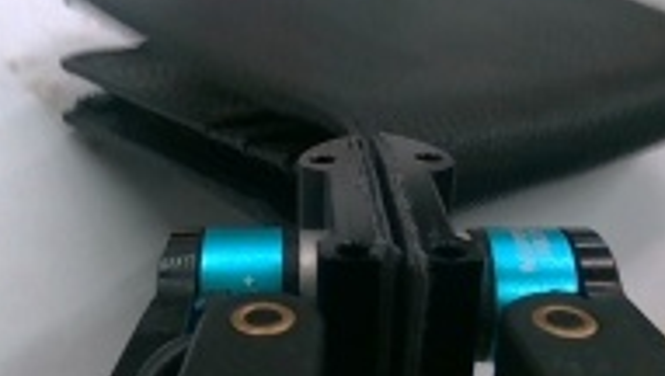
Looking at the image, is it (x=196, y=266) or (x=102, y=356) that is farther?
(x=102, y=356)

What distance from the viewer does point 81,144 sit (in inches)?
6.72

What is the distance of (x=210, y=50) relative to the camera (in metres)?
0.132

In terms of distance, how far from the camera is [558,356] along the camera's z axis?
6.7 cm

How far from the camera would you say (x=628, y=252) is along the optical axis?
0.765ft

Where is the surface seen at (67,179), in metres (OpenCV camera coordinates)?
(-0.058, -0.002, 0.164)

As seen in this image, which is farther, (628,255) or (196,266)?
(628,255)

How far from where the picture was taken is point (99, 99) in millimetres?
176

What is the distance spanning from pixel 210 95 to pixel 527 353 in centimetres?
7.7

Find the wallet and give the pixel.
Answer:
(471, 74)

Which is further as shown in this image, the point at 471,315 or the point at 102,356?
the point at 102,356

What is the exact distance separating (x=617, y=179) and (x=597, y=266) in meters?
0.179

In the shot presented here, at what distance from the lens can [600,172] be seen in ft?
0.822

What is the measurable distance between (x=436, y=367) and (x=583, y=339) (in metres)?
0.019

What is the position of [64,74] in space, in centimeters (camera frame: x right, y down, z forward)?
(-6.5, -2.7, 18.0)

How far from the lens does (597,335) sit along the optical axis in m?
0.070

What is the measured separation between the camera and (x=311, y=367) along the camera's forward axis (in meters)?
0.063
